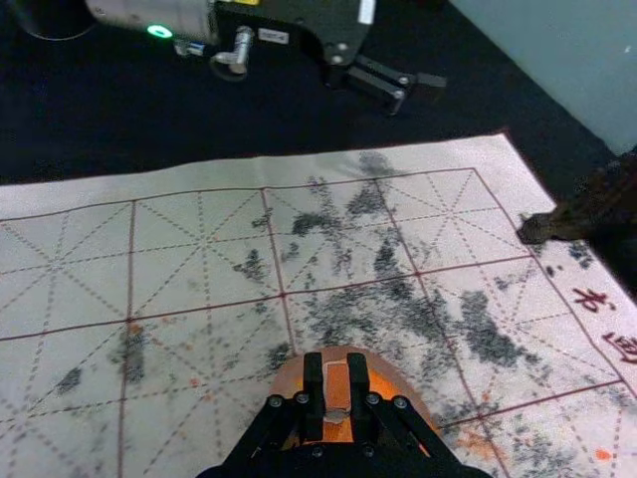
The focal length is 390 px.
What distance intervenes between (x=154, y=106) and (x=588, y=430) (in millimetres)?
422

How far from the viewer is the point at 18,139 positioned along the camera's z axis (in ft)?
1.103

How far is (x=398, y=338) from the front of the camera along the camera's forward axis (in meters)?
0.253

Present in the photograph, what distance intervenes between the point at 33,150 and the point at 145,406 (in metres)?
0.250

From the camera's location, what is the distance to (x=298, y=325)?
0.252 meters

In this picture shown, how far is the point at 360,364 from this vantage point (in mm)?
159

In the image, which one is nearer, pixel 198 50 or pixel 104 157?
pixel 198 50

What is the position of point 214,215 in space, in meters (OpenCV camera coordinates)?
(-0.078, -0.018, 0.300)

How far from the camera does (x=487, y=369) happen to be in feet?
0.798

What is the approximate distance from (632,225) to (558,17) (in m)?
0.264

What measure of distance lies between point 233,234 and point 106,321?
0.329ft

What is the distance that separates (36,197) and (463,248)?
0.332 metres

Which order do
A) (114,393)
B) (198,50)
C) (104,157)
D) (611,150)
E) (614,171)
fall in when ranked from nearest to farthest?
(114,393), (614,171), (198,50), (104,157), (611,150)

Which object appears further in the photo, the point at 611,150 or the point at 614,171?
the point at 611,150

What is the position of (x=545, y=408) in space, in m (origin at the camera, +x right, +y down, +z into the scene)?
(0.136, 0.101, 0.230)

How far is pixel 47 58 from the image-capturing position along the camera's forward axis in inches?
16.38

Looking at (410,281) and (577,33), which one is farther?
(577,33)

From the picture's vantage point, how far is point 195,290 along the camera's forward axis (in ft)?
0.857

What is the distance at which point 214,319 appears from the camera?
9.85 inches

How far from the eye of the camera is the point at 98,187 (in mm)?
309

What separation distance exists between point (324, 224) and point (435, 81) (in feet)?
0.417

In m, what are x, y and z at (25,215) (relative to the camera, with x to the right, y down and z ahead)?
(-0.216, -0.017, 0.289)

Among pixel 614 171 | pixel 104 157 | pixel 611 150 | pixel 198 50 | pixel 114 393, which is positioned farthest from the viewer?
pixel 611 150
